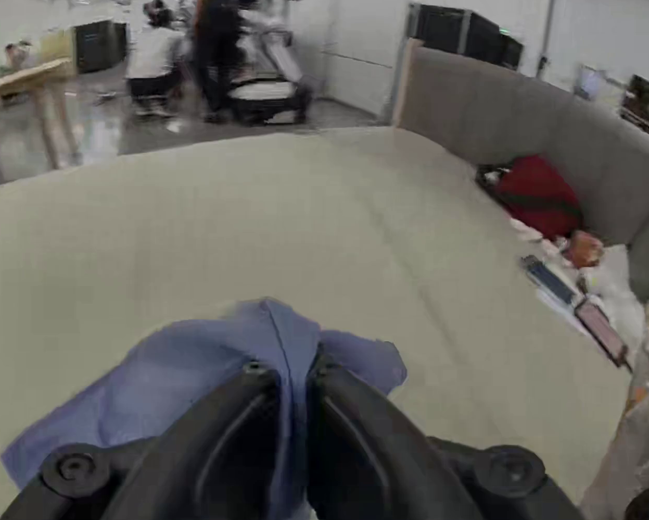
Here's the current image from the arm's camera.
What depth does the camera see the point at column 384, row 58 at? In inches, please.

88.6

camera to the point at column 313, row 314 distance pls
In inches, please.

15.7

Depth of the point at column 413, row 87 from the viewer? In inches, please.

38.6

Please tell me the depth of the point at column 507, row 136 as seen from the camera. In inches, please.

28.9

The point at column 225, row 248 to the point at column 384, row 58, how far? In inches, please.

103.8

Estimate the distance between the camera and the point at column 420, row 107. In inches, please.

38.8

